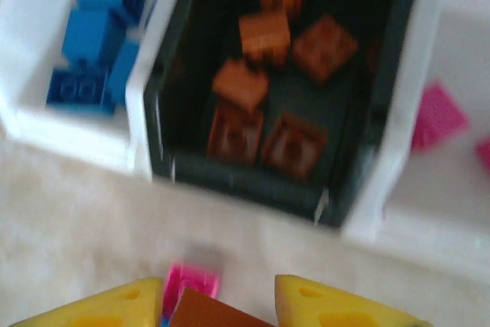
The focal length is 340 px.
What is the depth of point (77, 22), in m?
0.253
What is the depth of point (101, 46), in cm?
24.7
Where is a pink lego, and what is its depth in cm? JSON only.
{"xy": [441, 119], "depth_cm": 19.1}
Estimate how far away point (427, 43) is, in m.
0.156
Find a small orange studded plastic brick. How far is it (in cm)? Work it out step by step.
Position in the image: (325, 47)
Edges: (303, 69), (344, 28)
Span in the image = sqrt((344 - 303)^2 + (69 - 28)^2) = 58 px
Actual span: about 3.6 cm
Distance = focal length * actual span / span in the image = 340 * 3.6 / 58 = 21.1 cm
